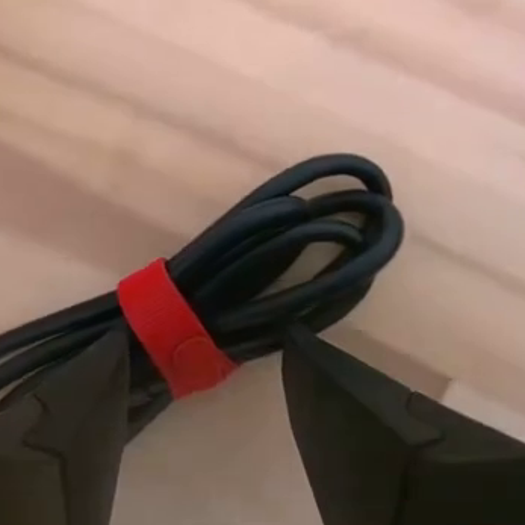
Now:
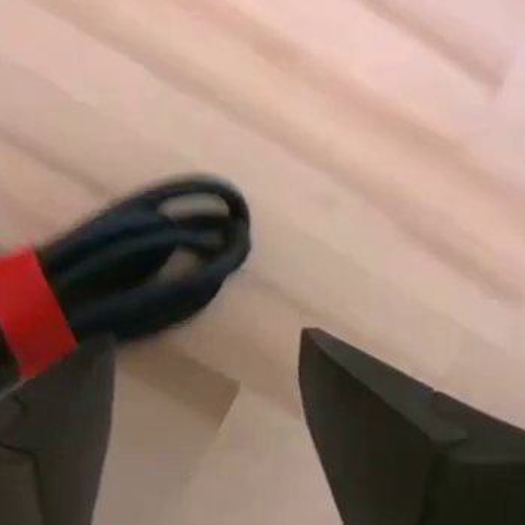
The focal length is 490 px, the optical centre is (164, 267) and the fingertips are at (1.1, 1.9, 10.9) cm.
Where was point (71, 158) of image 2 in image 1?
[243, 136]
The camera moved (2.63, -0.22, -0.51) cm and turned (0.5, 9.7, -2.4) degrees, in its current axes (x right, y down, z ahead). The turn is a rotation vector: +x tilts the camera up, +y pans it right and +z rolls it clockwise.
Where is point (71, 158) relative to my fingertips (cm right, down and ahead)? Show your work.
Same point in image 1: (243, 136)
Lens distortion: small
With the camera's turn undone = (243, 136) rotated by (-0.5, -9.7, 2.4) degrees = (165, 144)
Disparity in x = 165 - 71 = 94 px
Pixels from centre = 165 - 164 = 1 px
Depth = (focal length * move right - pixels from centre * move ahead) / disparity = (490 * 2.63 - 1 * (-0.51)) / 94 = (1288.7 - (-0.51)) / 94 = 1289.21 / 94 = 13.7 cm
Right of the camera = (x - centre x) * depth / focal length = (71 - 164) * 13.7 / 490 = -2.6 cm
Down from the camera = (y - centre y) * depth / focal length = (158 - 267) * 13.7 / 490 = -3.0 cm
Offset = (right, down, depth) - fingertips = (-2.6, -3.0, 13.7) - (1.1, 1.9, 10.9) = (-3.7, -4.9, 2.8) cm
Between the fingers? no
